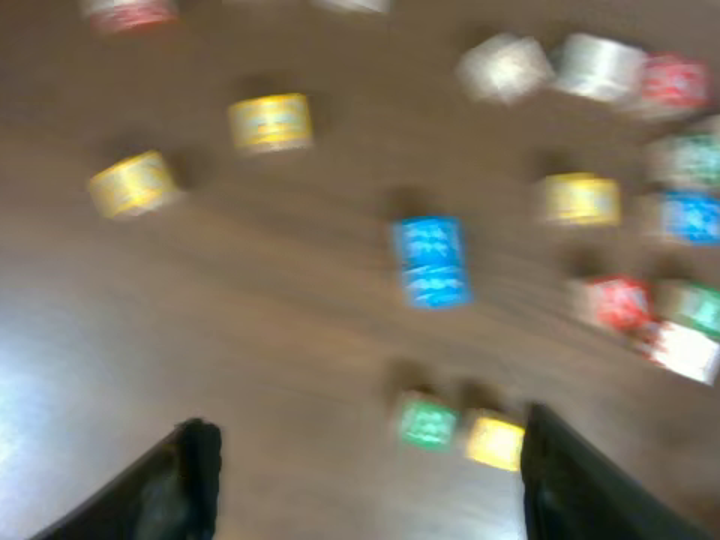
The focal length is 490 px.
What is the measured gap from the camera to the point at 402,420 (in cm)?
37.3

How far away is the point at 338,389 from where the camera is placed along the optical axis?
0.37m

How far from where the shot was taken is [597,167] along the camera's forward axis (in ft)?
1.24

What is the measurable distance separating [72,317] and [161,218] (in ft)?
0.34

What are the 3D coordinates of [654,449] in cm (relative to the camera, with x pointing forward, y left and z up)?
(37.7, -22.8, -13.9)

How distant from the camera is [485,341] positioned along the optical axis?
1.229ft

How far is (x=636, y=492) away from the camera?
2.62 inches

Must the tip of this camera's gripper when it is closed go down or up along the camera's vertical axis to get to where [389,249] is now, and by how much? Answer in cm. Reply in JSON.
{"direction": "up", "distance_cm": 5.0}

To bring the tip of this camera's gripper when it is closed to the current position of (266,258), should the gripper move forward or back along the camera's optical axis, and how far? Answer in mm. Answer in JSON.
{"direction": "forward", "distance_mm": 277}

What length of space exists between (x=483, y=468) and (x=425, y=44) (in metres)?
0.33

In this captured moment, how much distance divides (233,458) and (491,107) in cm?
33.5

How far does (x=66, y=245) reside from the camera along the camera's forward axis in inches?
14.54

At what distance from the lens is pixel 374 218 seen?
375mm

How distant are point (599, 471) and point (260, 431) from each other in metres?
0.33

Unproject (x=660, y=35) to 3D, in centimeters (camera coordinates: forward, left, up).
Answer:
(38.0, -23.5, 18.4)

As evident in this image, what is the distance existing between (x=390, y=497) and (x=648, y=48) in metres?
0.40

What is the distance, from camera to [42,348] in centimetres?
36.8

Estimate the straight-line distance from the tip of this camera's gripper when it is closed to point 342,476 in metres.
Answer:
0.30

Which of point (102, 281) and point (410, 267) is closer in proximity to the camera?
point (410, 267)

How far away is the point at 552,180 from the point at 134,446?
1.251ft

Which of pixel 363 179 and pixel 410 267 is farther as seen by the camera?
pixel 363 179

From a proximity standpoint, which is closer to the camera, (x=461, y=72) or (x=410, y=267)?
(x=410, y=267)

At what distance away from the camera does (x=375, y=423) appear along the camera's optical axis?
0.37 m

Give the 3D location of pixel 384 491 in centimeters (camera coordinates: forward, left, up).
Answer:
(37.2, -1.9, -17.0)

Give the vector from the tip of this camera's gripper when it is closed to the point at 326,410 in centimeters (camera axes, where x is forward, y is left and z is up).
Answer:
(27.6, 2.4, -7.3)
